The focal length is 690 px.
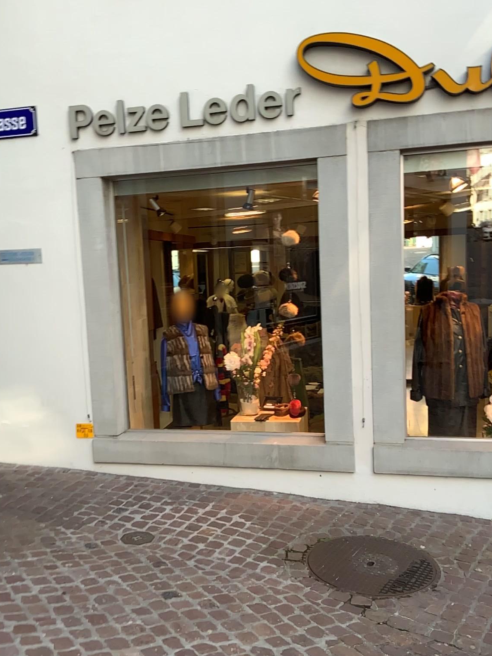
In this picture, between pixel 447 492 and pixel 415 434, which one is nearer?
pixel 447 492

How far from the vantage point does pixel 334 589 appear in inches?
135

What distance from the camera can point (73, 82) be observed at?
4.95 meters

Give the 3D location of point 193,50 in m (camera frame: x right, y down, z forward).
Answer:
(-0.36, -1.86, 4.64)

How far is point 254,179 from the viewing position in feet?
15.7

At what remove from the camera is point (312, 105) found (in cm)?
448

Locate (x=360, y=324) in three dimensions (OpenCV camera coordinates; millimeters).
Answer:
(750, -20, 4512)

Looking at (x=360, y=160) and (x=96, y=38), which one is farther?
(x=96, y=38)

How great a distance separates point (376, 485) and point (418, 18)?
2.98 meters

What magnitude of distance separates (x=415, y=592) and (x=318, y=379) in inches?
70.8

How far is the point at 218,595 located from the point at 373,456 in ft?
5.59

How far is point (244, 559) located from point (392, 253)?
7.02 ft

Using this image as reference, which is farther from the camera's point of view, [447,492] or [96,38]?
[96,38]

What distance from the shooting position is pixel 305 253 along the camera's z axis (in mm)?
4984

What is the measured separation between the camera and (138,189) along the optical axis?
5000mm

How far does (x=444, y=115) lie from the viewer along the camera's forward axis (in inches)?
169

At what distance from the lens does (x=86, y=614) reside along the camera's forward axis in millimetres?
2962

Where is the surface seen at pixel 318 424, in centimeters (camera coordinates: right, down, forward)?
(52, 70, 493)

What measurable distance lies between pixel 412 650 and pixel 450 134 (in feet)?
9.79

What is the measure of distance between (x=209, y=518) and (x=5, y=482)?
1554mm

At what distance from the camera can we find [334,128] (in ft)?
14.6
